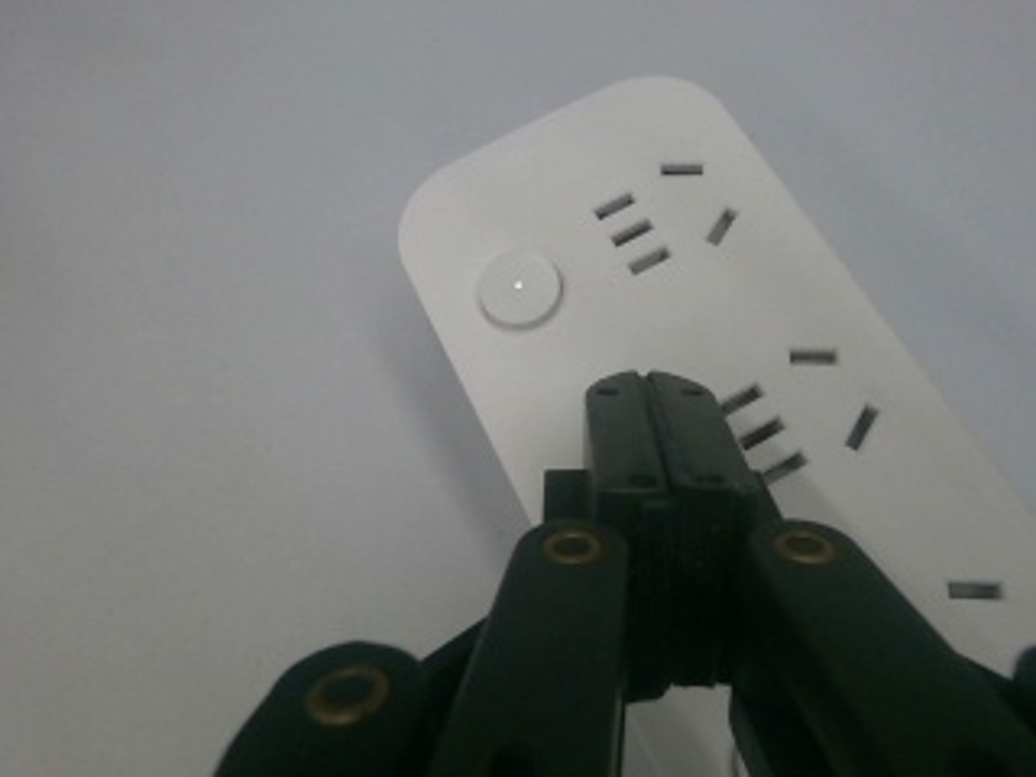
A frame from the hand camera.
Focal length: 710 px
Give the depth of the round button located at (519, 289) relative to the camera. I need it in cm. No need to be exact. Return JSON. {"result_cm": 12}
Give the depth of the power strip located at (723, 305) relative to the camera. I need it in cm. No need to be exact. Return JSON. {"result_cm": 12}
